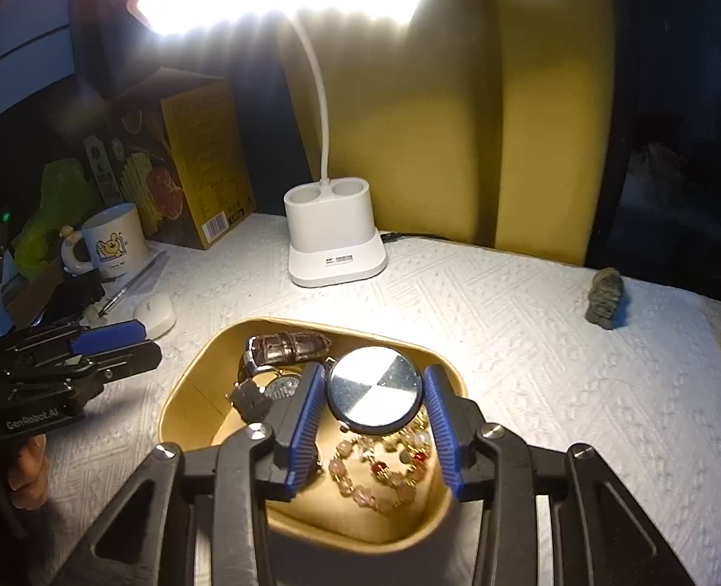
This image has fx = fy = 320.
the round silver disc at (373, 389) depth (from camera) ... 0.115 meters
distant one of the tan tray at (190, 381), pixel (366, 421) ... the tan tray at (190, 381)
the round silver disc at (373, 389)–the tan tray at (190, 381) distance ... 0.130 meters
